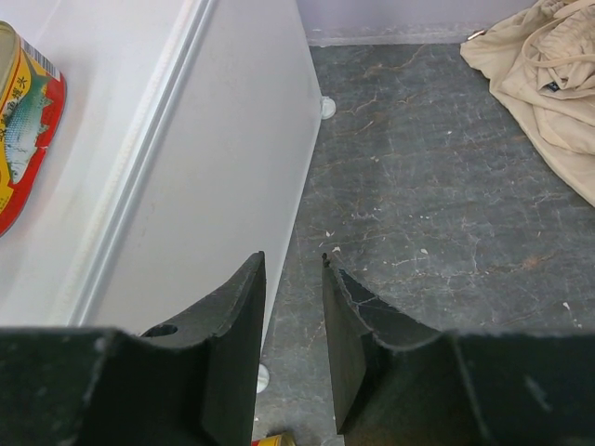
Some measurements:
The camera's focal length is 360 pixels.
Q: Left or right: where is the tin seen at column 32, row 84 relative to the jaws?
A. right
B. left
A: B
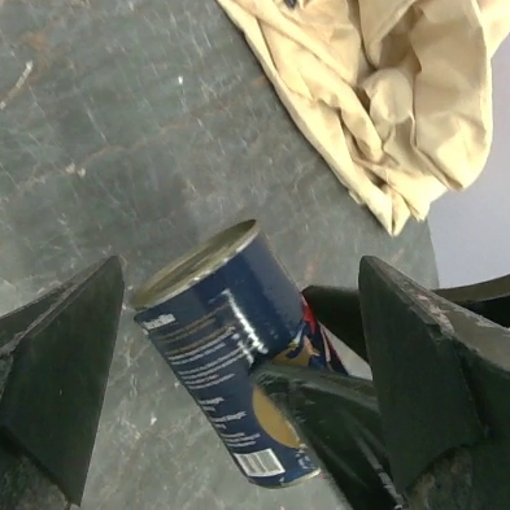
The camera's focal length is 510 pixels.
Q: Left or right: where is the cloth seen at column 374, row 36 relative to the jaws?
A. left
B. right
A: B
